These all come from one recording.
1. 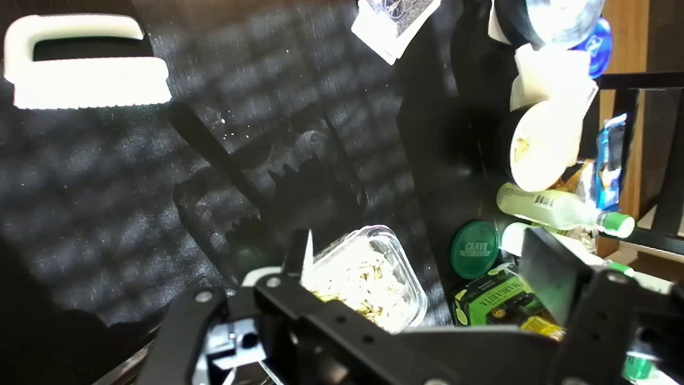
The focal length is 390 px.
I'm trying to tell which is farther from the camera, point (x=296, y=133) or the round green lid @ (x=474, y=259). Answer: the round green lid @ (x=474, y=259)
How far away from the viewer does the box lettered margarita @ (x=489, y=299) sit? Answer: 0.524 metres
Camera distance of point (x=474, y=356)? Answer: 0.088 metres
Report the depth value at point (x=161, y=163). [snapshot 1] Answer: 0.360 metres
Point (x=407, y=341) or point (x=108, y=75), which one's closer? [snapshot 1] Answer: point (x=407, y=341)
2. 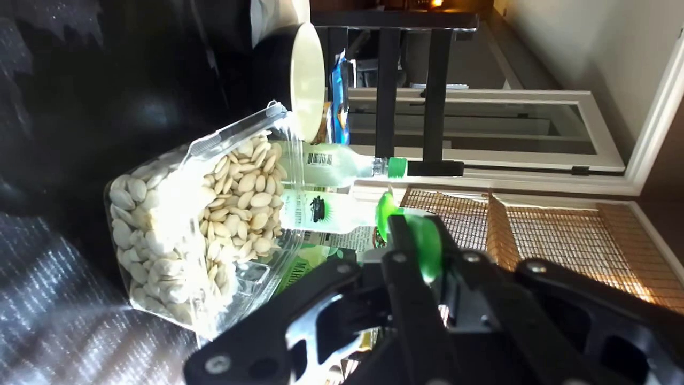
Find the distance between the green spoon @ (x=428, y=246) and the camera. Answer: 0.145 metres
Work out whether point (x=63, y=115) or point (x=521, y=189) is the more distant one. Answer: point (x=521, y=189)
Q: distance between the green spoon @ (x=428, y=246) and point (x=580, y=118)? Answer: 3.047 metres
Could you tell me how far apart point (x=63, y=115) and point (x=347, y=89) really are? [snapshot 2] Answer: 0.367 metres
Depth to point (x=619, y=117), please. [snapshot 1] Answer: 0.539 metres
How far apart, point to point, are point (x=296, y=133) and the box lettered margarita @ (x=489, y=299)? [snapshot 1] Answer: 0.337 metres
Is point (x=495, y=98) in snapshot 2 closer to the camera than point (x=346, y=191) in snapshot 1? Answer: nope
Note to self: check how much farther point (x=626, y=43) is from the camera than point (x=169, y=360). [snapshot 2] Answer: 2.208 metres
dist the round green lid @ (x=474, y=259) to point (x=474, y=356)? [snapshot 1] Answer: 0.498 metres
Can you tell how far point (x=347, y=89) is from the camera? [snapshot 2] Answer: 0.523 metres
